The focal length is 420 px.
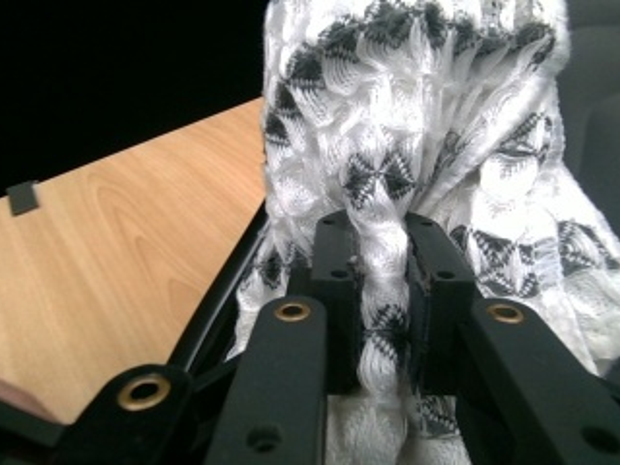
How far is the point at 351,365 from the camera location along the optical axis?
83 millimetres

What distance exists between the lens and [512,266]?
0.320 ft

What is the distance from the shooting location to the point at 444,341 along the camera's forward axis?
78 mm

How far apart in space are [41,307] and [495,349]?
0.32 metres

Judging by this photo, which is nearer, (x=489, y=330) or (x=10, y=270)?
(x=489, y=330)

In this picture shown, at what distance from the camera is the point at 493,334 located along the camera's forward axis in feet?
0.21

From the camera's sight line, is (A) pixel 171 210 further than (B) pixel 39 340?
Yes

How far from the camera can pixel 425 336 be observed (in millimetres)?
78

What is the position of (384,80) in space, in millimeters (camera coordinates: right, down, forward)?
(17, -34, 94)

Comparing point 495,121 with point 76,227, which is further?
point 76,227

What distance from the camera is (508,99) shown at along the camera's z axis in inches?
4.09

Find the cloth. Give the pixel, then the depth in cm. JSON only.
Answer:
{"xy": [413, 124], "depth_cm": 9.2}

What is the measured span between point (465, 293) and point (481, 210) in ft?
0.13

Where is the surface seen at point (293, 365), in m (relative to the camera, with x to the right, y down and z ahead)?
(-0.002, 0.019, 0.061)

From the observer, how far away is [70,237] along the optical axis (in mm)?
350

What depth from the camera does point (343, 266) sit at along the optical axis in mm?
82

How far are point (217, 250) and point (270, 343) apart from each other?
27.0cm

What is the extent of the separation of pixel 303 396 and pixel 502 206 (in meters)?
0.08
